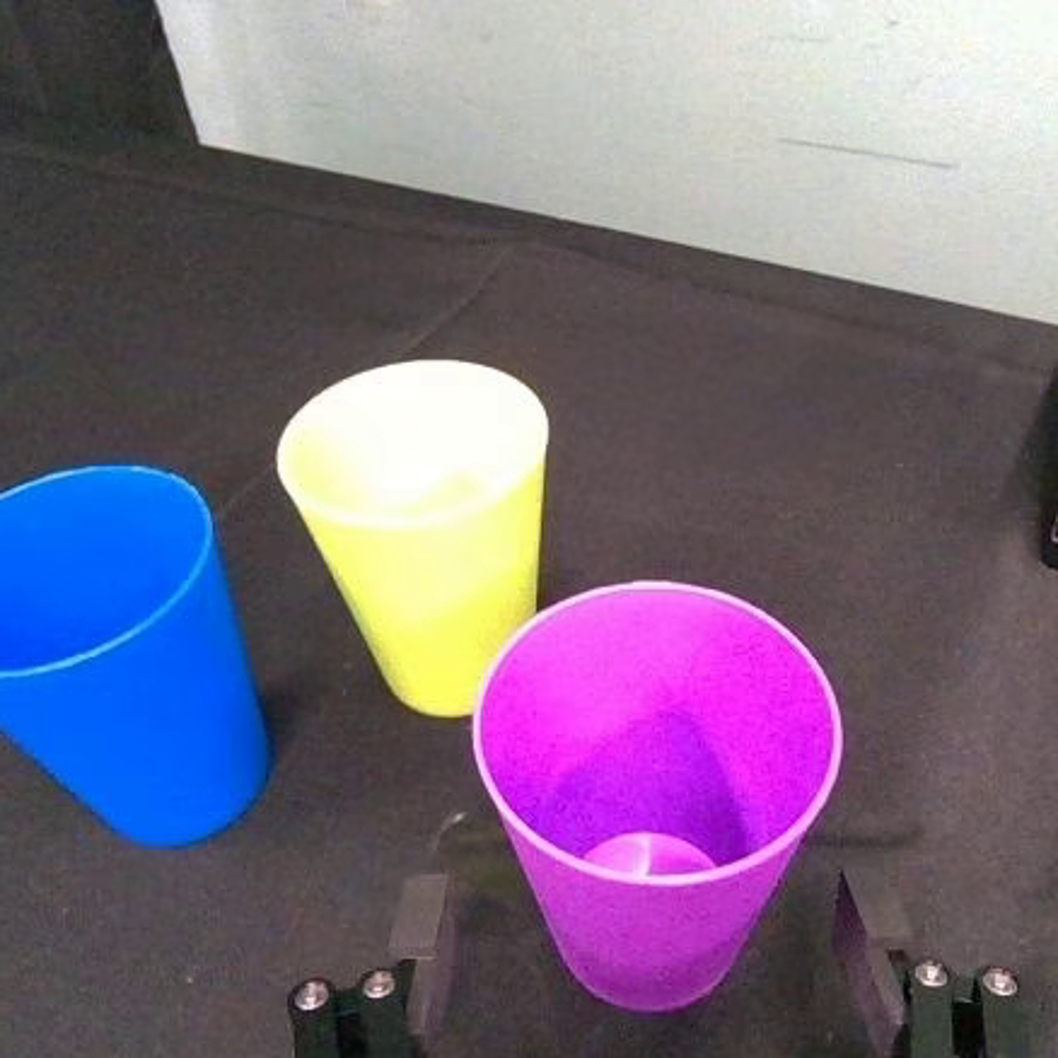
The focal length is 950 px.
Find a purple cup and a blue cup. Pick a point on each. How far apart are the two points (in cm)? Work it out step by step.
Purple cup: pixel (658, 730), depth ≈ 21.3 cm
Blue cup: pixel (68, 605), depth ≈ 23.3 cm
Offset across the image ≈ 14.6 cm
Depth offset = 23.3 - 21.3 = 2.0 cm
Distance = √(offset across the image² + depth offset²) = √(14.6² + 2.0²) = 14.7 cm
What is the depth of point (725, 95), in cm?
66.0
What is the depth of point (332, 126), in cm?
85.7
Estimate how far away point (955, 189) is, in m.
0.624
